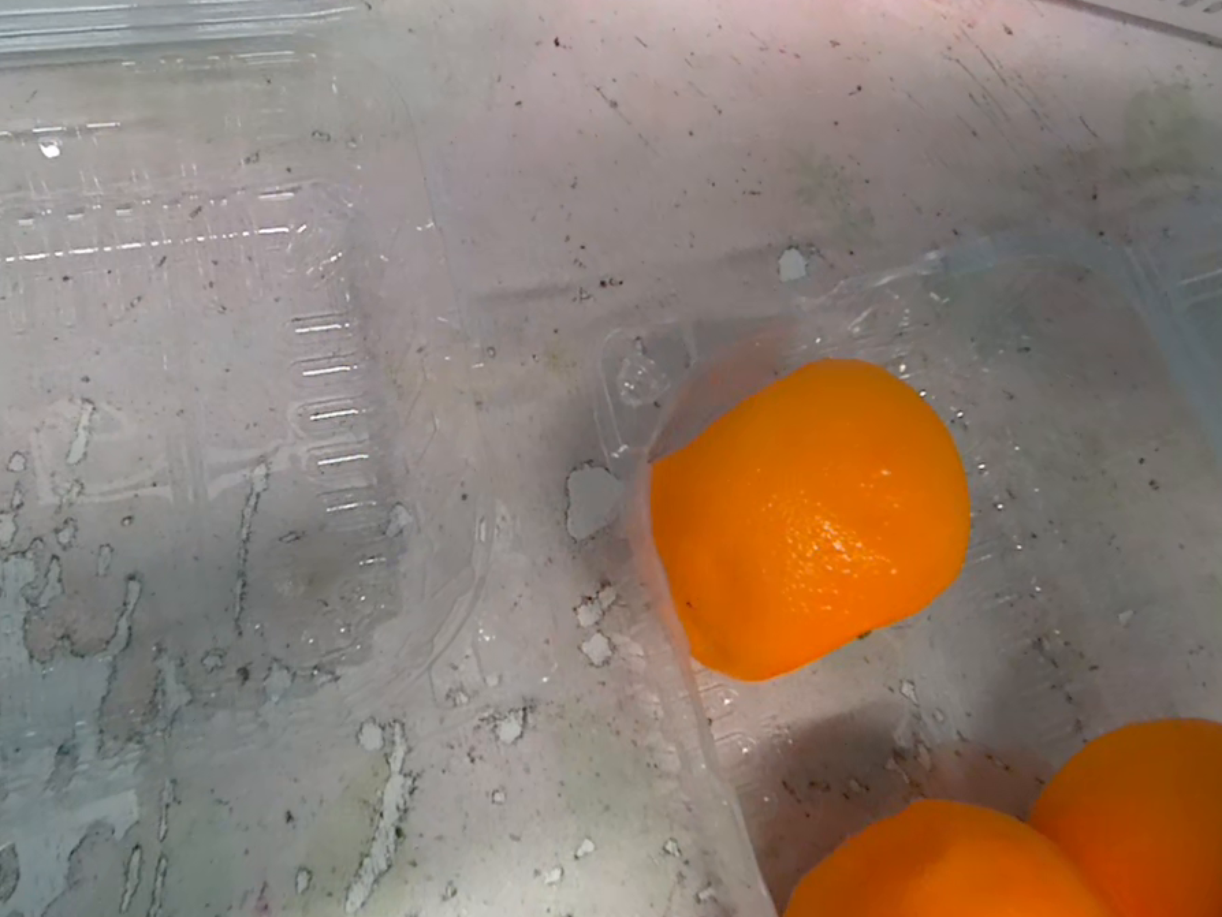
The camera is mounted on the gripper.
### Swinging the camera to the left, is the container seen at (1195, 569) lost from view earlier or later than the middle of the current shot?
earlier

### Is the horizontal gap from the container seen at (1195, 569) to the right edge bigger than half the image width?
no

### In a per-half count of items, which half's total, left or right, does the orange seen at (812, 506) add to?
right

